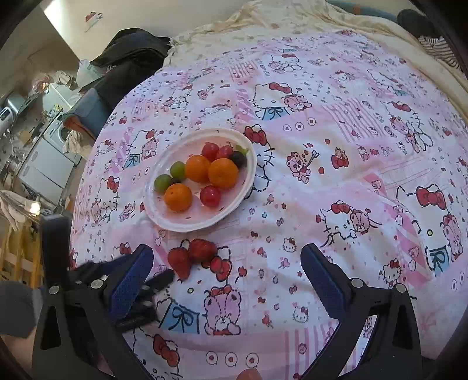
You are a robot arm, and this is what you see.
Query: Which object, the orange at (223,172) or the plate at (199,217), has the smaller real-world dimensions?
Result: The orange
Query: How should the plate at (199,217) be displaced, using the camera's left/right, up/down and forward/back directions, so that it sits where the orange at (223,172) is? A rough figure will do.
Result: Right 4 centimeters, up 6 centimeters, back 1 centimeter
